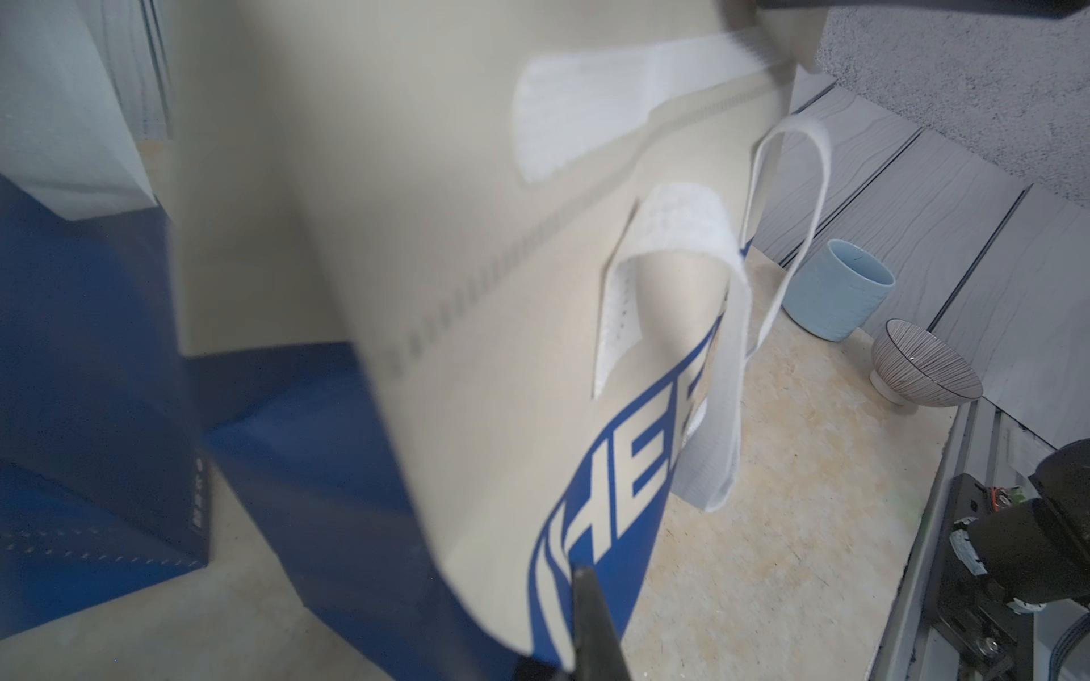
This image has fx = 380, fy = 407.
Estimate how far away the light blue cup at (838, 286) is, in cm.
47.1
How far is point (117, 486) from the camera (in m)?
0.14
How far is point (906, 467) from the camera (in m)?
0.40
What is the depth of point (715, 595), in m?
0.25
